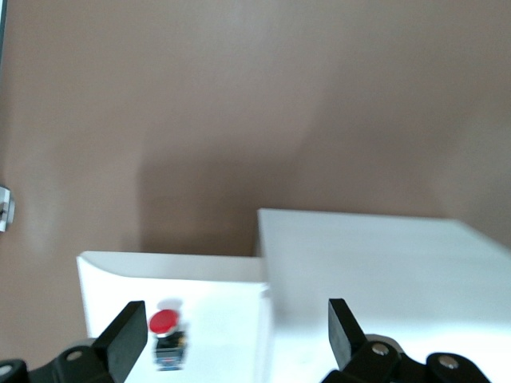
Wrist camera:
To point the jaws dead-on at the button at [167, 337], how much should they move horizontally and vertically in the gripper frame? Reply in plain English. 0.105 m to the left and 0.156 m down to line up with the button at [167, 337].
how far forward must the claw go to be level with the button at [167, 337]
Tell me briefly. Around 0.222 m to go.
